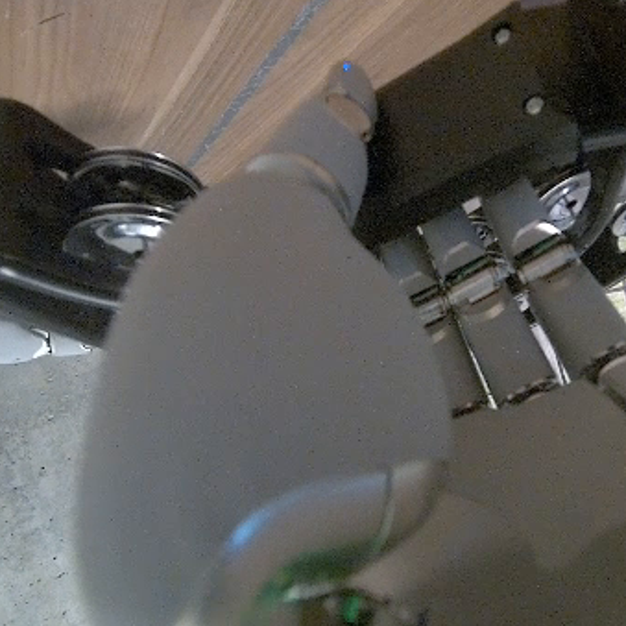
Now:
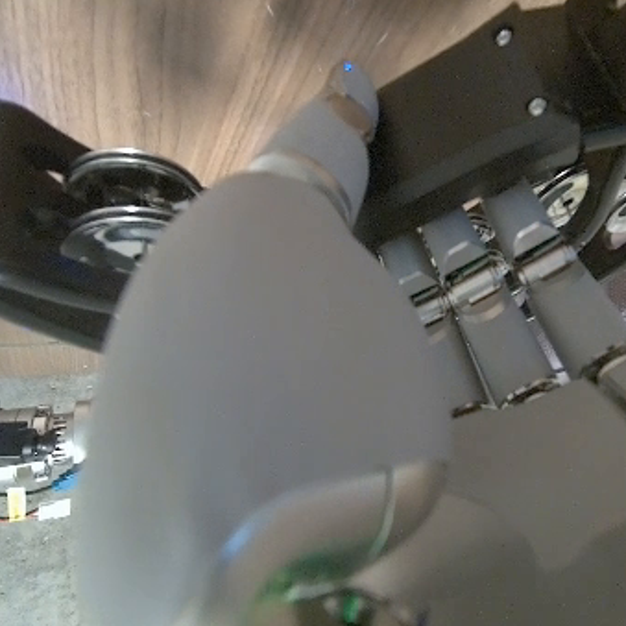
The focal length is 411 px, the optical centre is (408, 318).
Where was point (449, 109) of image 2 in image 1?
moved
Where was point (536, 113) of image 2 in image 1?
moved
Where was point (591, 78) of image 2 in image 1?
moved
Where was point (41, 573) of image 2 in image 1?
out of view
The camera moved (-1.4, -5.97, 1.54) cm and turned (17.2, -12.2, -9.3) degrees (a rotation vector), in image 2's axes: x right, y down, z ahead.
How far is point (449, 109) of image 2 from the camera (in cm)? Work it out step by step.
In image 1: it moved, so can't triangulate
Depth by eye: about 11.4 cm
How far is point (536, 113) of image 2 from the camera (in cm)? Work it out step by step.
In image 1: it moved, so can't triangulate
Depth by eye: about 10.5 cm
